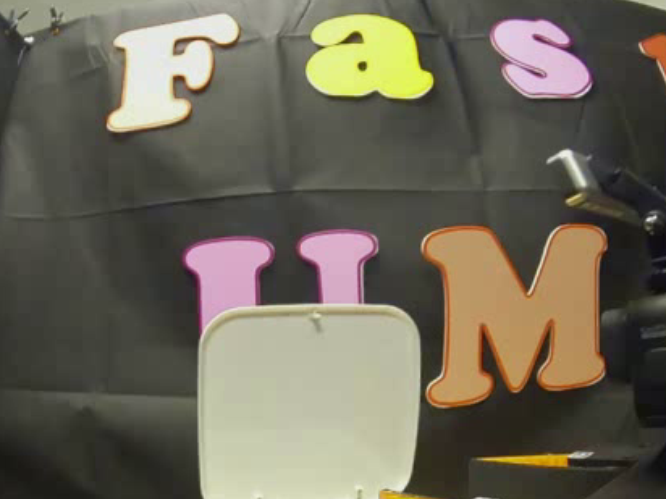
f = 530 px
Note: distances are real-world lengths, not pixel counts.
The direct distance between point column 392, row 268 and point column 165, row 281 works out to 37.7 centimetres.
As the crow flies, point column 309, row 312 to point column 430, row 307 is 42.6 centimetres.
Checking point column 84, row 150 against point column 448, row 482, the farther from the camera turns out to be point column 84, row 150.
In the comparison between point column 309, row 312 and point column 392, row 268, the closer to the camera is point column 309, row 312.
